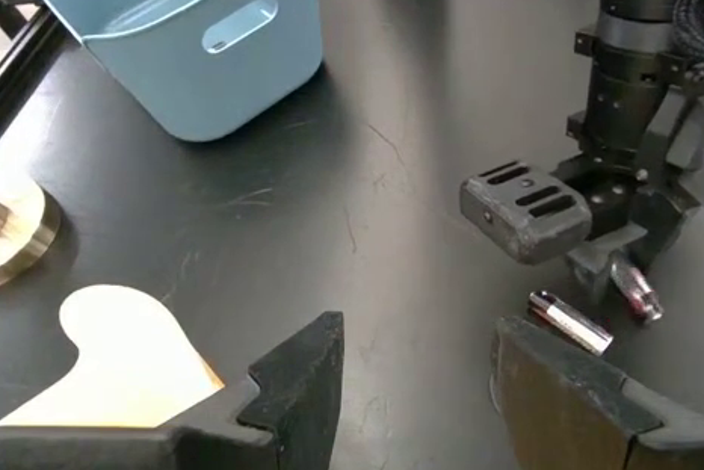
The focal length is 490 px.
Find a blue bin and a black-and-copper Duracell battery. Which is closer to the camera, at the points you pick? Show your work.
Blue bin: at (206, 43), depth: about 37.0 cm
Black-and-copper Duracell battery: at (547, 307), depth: about 30.3 cm
Comparison: 30.3 < 37.0
Answer: black-and-copper Duracell battery
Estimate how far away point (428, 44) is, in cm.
46.9
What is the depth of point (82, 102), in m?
0.495
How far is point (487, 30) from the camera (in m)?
0.469
